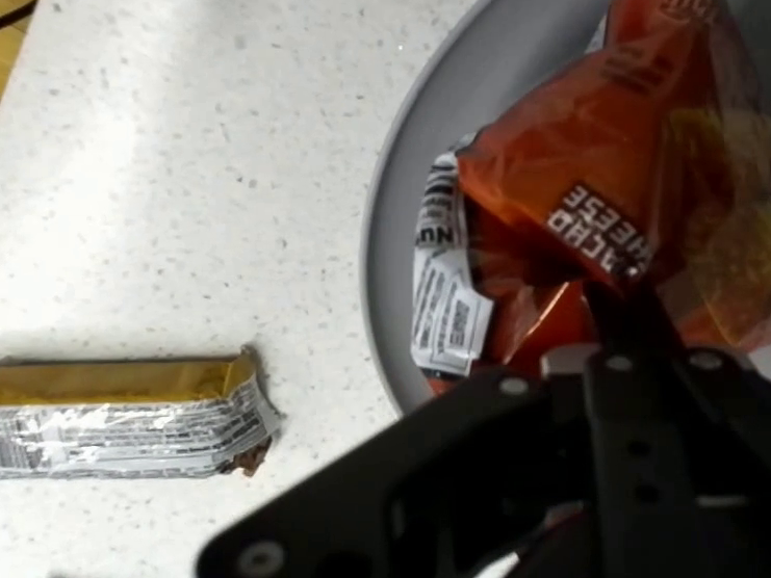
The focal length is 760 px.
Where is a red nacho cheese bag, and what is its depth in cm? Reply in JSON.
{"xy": [628, 182], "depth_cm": 14.7}
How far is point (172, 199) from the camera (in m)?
0.255
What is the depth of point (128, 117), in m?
0.242
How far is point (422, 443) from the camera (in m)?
0.104
